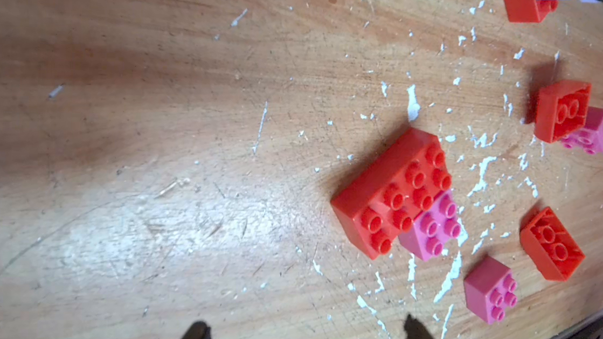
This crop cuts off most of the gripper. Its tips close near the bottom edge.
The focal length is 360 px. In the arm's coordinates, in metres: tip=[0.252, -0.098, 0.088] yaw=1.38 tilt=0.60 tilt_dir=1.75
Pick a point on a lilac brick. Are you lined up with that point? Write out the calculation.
Lilac brick: pixel (434, 227)
Spot straight below the gripper: (211, 219)
Offset right in the image ≈ 0.116 m
Offset up in the image ≈ -0.027 m
Image right, in the arm's axes = (cos(yaw), sin(yaw)) = (cos(1.38), sin(1.38)) = (0.190, 0.982)
Image up, in the arm's axes = (-sin(yaw), cos(yaw)) = (-0.982, 0.190)
Move = offset right × image right + offset up × image up = 0.116 × (0.190, 0.982) + (-0.027) × (-0.982, 0.190) = (0.049, 0.109) m
Goal = tip + move = (0.252, -0.098) + (0.049, 0.109) = (0.301, 0.011) m
Distance to move = √(0.049² + 0.109²) = 0.120 m
Lined up (within 0.02 m)? 0.120 ≥ 0.02, so no
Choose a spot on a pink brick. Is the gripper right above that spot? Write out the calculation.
Pink brick: pixel (488, 281)
Spot straight below the gripper: (211, 219)
Offset right in the image ≈ 0.198 m
Offset up in the image ≈ -0.097 m
Image right, in the arm's axes = (cos(yaw), sin(yaw)) = (cos(1.38), sin(1.38)) = (0.190, 0.982)
Image up, in the arm's axes = (-sin(yaw), cos(yaw)) = (-0.982, 0.190)
Move = offset right × image right + offset up × image up = 0.198 × (0.190, 0.982) + (-0.097) × (-0.982, 0.190) = (0.133, 0.176) m
Goal = tip + move = (0.252, -0.098) + (0.133, 0.176) = (0.385, 0.078) m
Distance to move = √(0.133² + 0.176²) = 0.221 m
Lined up (within 0.02 m)? 0.221 ≥ 0.02, so no
